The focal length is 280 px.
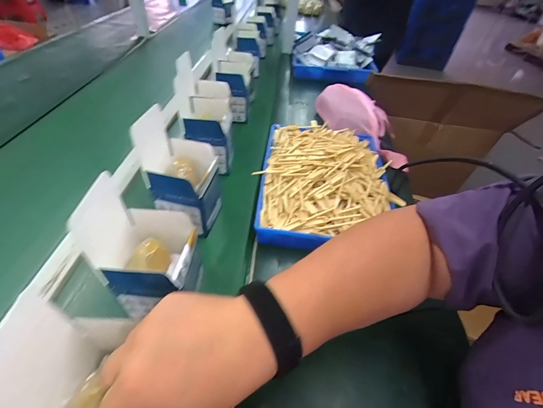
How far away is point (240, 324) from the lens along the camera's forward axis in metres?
0.20

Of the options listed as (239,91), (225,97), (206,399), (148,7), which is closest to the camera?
(206,399)

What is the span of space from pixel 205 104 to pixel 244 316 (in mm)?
456

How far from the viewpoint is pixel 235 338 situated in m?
0.20

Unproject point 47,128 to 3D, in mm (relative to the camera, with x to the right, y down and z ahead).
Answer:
(-574, -193, 717)

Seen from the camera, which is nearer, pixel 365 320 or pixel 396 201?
pixel 365 320

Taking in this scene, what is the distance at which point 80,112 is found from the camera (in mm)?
749

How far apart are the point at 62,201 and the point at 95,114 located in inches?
10.32

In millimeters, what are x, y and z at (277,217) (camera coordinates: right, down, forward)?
(9, 22, 450)

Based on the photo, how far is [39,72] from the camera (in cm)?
89.0

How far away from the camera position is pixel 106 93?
799 mm

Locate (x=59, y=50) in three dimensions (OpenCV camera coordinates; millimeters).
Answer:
(-769, -556, 1013)

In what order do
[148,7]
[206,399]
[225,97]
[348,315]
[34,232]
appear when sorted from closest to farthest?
[206,399]
[348,315]
[225,97]
[34,232]
[148,7]

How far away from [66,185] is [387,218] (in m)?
0.85

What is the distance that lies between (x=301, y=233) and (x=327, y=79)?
68.7cm

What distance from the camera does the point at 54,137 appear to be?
2.398ft

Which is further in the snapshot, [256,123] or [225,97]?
[256,123]

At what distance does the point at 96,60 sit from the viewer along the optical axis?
36.66 inches

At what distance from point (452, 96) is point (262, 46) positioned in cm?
71.4

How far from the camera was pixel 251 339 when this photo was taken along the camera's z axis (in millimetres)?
198

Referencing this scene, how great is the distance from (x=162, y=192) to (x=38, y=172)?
0.57m

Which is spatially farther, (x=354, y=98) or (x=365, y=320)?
(x=354, y=98)

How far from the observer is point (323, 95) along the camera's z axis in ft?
2.48
